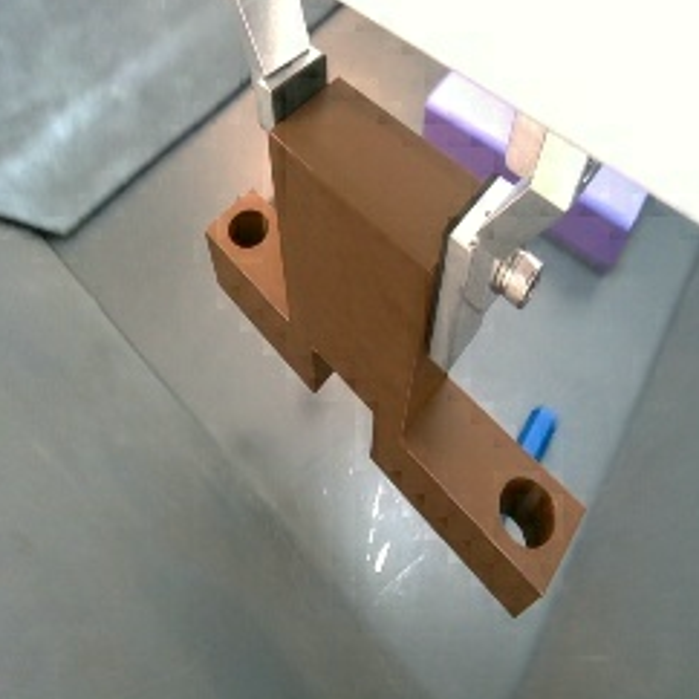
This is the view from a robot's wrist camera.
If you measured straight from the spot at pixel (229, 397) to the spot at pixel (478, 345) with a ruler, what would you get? It comes to 23.8 centimetres.
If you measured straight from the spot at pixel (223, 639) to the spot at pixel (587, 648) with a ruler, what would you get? It comes to 23.7 centimetres.
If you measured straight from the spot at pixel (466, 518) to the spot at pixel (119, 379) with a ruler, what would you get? It comes to 33.1 centimetres.
